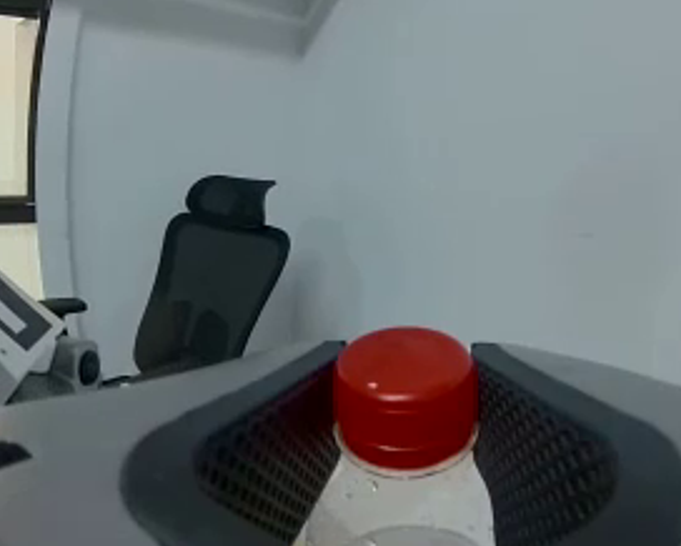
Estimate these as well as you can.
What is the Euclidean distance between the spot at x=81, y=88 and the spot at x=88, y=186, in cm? 33.7 centimeters.
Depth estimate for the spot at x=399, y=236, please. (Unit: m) 1.216 meters.
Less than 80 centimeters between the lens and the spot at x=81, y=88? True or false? False.
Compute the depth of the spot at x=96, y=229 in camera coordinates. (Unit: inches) 51.7 inches.
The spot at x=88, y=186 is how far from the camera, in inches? 49.3 inches.
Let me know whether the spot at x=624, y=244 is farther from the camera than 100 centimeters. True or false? False.
